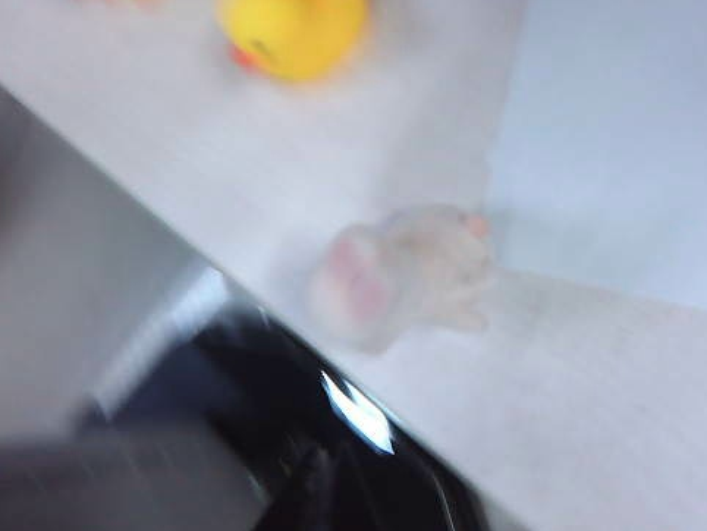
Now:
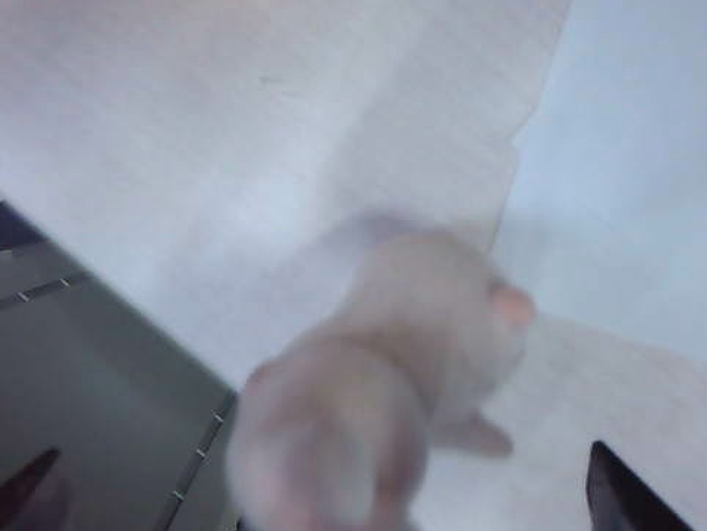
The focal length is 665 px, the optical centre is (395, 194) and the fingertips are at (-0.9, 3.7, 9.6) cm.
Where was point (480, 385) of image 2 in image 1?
[459, 275]
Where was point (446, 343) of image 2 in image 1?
[434, 241]
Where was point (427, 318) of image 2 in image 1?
[423, 230]
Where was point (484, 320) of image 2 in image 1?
[458, 232]
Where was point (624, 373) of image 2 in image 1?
[576, 304]
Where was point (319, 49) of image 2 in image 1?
[365, 121]
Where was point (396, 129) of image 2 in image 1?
[411, 162]
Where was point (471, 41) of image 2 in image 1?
[455, 107]
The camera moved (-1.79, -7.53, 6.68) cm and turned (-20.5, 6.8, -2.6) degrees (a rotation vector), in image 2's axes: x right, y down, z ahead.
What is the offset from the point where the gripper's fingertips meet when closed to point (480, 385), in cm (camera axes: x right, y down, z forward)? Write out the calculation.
Match in image 1: (459, 275)
Lens distortion: small
Without the rotation = (459, 275) rotated by (20.5, -6.8, 2.6) degrees = (381, 35)
Shift in y = 35 - 385 = -350 px
Pixels from centre = 35 - 194 = -159 px
Depth = (focal length * move down - pixels from centre * move ahead) / shift = (665 * (-7.53) - (-159) * 6.68) / (-350) = (-5007.45 - (-1062.12)) / (-350) = -3945.33 / (-350) = 11.3 cm
Right of the camera = (x - centre x) * depth / focal length = (480 - 395) * 11.3 / 665 = 1.4 cm
Down from the camera = (y - centre y) * depth / focal length = (385 - 194) * 11.3 / 665 = 3.2 cm
Offset = (right, down, depth) - fingertips = (1.4, 3.2, 11.3) - (-0.9, 3.7, 9.6) = (2.3, -0.5, 1.7) cm
Would the fingertips close on that exact spot? no
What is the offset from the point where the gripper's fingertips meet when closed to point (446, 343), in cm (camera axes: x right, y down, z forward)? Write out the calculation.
Match in image 1: (434, 241)
Lens distortion: small
Without the rotation = (434, 241) rotated by (20.5, -6.8, 2.6) degrees = (357, -3)
Shift in y = -3 - 343 = -346 px
Pixels from centre = -3 - 194 = -197 px
Depth = (focal length * move down - pixels from centre * move ahead) / shift = (665 * (-7.53) - (-197) * 6.68) / (-346) = (-5007.45 - (-1315.96)) / (-346) = -3691.49 / (-346) = 10.7 cm
Right of the camera = (x - centre x) * depth / focal length = (446 - 395) * 10.7 / 665 = 0.8 cm
Down from the camera = (y - centre y) * depth / focal length = (343 - 194) * 10.7 / 665 = 2.4 cm
Offset = (right, down, depth) - fingertips = (0.8, 2.4, 10.7) - (-0.9, 3.7, 9.6) = (1.7, -1.3, 1.1) cm
Would the fingertips close on that exact spot? no
